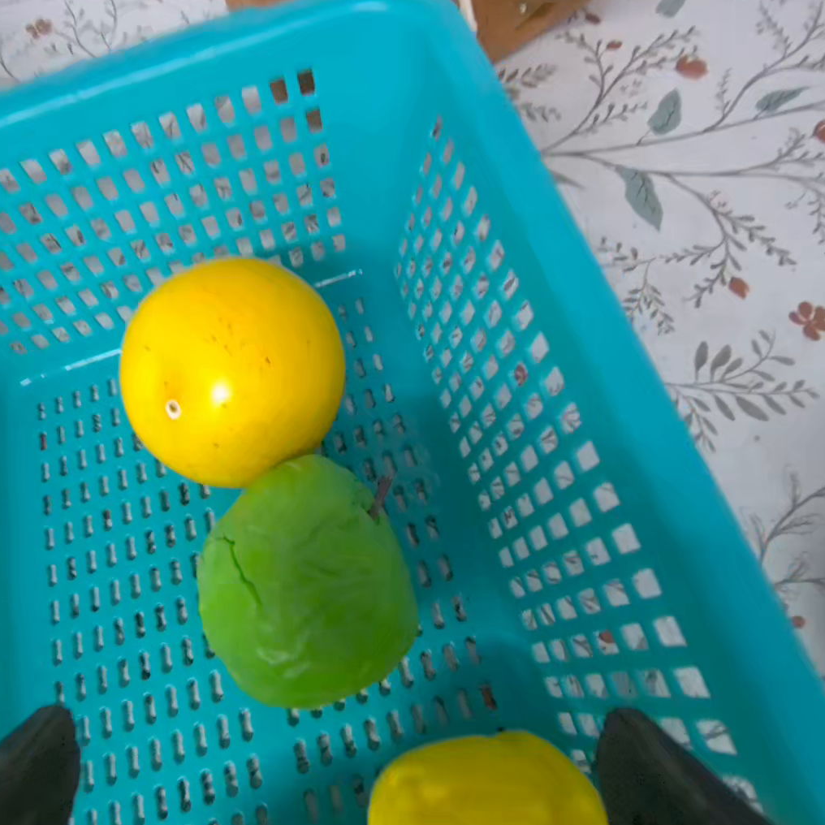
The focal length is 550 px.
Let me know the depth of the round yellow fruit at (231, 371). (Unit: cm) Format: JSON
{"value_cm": 19.9}
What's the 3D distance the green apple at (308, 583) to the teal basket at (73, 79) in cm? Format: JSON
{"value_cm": 18.1}
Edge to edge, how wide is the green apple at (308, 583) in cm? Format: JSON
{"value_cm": 7.1}
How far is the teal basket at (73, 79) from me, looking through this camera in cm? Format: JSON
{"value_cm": 19.1}
